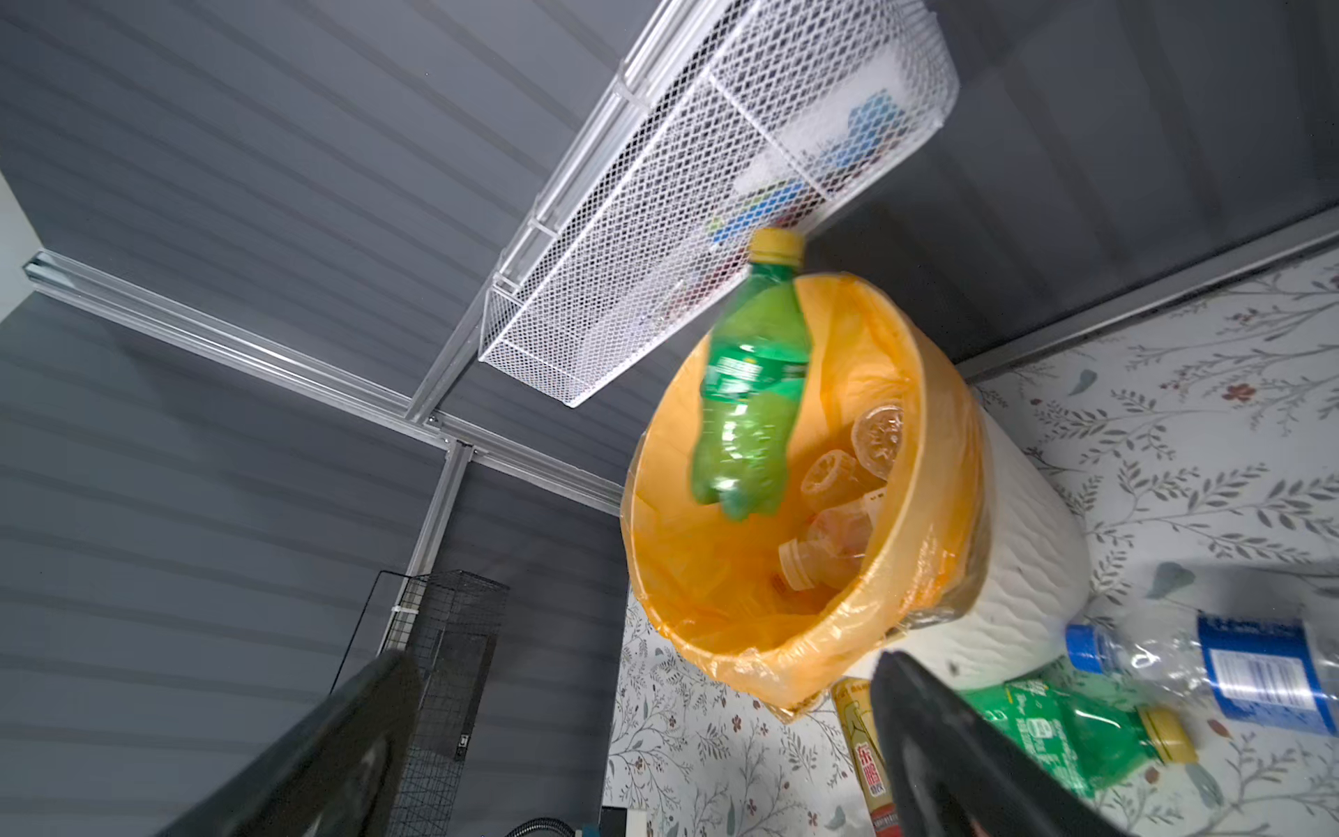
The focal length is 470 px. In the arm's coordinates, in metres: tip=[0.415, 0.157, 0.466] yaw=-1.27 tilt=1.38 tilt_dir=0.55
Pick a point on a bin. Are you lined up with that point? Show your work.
Bin: pixel (1015, 522)
Spot straight below the gripper: (1218, 831)
Gap right in the picture ≈ 0.025 m (as if seen from straight overhead; perspective puts the point's pixel left of the landing spot)
Gap up in the picture ≈ 0.125 m
Picture right, in the arm's axes = (cos(yaw), sin(yaw)) = (cos(-1.27), sin(-1.27)) = (0.296, -0.955)
Picture up, in the arm's axes = (-sin(yaw), cos(yaw)) = (0.955, 0.296)
Move = gap right * picture right + gap up * picture up = 0.025 * (0.296, -0.955) + 0.125 * (0.955, 0.296) = (0.127, 0.013) m
Goal = tip + move = (0.415, 0.157) + (0.127, 0.013) = (0.542, 0.170) m
Length of the move = sqrt(0.127^2 + 0.013^2) = 0.128 m
Lined up (within 0.02 m)? 0.128 >= 0.02, so no
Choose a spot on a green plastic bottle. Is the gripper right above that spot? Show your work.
Green plastic bottle: pixel (750, 391)
Spot straight below the gripper: (1218, 831)
Gap right in the picture ≈ -0.048 m
Gap up in the picture ≈ 0.207 m
Picture right, in the arm's axes = (cos(yaw), sin(yaw)) = (cos(-1.27), sin(-1.27)) = (0.296, -0.955)
Picture up, in the arm's axes = (-sin(yaw), cos(yaw)) = (0.955, 0.296)
Move = gap right * picture right + gap up * picture up = -0.048 * (0.296, -0.955) + 0.207 * (0.955, 0.296) = (0.183, 0.107) m
Goal = tip + move = (0.415, 0.157) + (0.183, 0.107) = (0.598, 0.264) m
Length of the move = sqrt(0.183^2 + 0.107^2) = 0.212 m
Lined up (within 0.02 m)? 0.212 >= 0.02, so no
